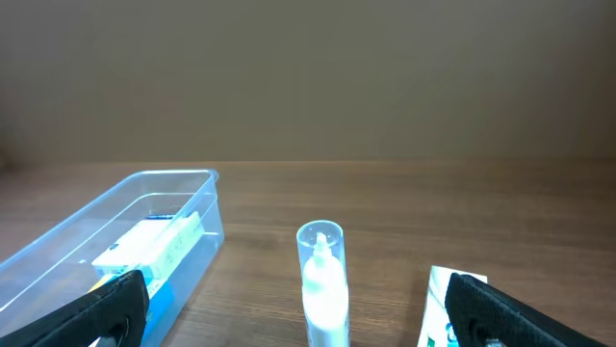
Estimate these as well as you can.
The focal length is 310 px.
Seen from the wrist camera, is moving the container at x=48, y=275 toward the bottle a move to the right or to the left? right
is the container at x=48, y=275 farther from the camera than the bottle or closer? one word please farther
